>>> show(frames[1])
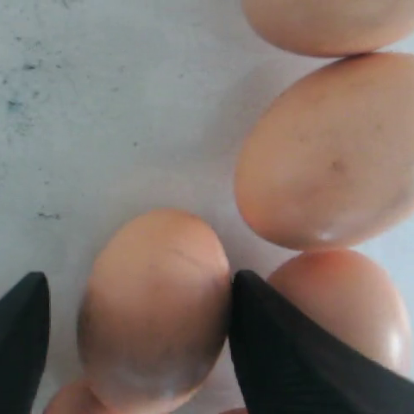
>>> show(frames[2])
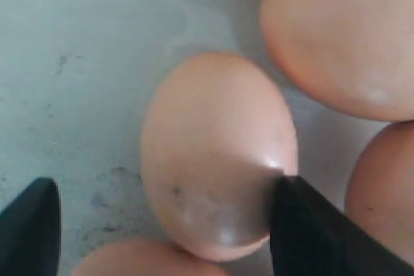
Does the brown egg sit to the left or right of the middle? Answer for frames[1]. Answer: right
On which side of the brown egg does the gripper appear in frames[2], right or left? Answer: left
